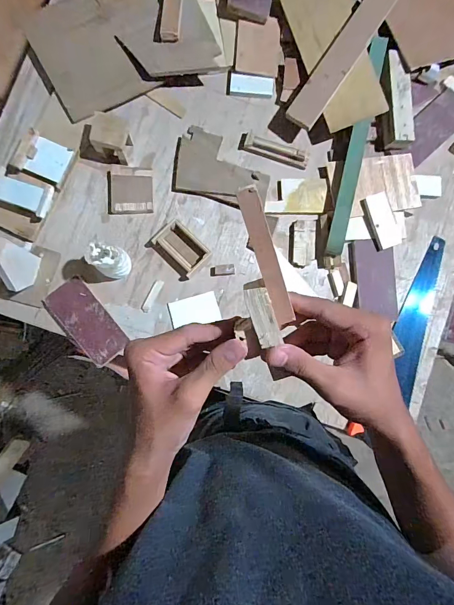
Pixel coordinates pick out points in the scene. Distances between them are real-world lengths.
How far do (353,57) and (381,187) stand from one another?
28.6cm

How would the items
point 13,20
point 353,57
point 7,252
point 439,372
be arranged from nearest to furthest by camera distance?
point 7,252, point 353,57, point 13,20, point 439,372

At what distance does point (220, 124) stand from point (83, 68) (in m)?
0.313

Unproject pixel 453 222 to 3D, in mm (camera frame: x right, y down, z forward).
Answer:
(547, -192, 801)

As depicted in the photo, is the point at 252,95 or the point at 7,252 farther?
the point at 252,95

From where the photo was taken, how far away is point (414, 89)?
81.1 cm

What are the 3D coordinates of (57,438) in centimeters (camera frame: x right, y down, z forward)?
(-75.0, 60.4, 148.1)

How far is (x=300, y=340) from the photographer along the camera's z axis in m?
0.305

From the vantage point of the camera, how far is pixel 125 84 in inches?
30.63

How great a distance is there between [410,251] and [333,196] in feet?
0.743

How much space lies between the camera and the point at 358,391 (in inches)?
9.87

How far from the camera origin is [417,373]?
75.3cm

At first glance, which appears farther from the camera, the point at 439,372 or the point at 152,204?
the point at 439,372

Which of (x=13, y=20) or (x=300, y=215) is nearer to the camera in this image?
(x=300, y=215)

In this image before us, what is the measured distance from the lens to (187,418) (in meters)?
0.259

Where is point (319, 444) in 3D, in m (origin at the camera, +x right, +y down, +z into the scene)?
(0.123, 0.190, 0.437)

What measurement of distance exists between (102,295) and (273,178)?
0.474m

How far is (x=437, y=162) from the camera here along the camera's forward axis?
816mm

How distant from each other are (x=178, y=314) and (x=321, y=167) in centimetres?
48.0

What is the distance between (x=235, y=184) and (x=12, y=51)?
1014 millimetres

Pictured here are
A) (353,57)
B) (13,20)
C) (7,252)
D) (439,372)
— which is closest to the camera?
(7,252)

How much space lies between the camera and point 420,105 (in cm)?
83.1

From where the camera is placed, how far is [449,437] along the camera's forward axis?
1403mm
